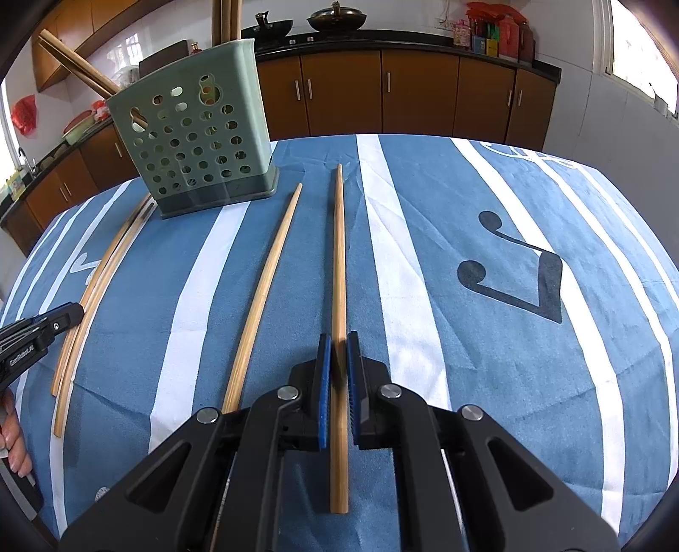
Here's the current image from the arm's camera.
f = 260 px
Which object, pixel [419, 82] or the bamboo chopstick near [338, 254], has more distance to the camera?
Pixel [419, 82].
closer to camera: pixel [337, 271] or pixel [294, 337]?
Pixel [294, 337].
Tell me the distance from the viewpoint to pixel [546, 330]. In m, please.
Approximately 0.124m.
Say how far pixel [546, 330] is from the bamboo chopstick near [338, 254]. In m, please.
Approximately 0.147m.
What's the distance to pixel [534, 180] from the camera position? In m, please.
Approximately 0.241m.
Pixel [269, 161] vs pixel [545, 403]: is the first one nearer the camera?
No.
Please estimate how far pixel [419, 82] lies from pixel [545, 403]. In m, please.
Approximately 1.416m.
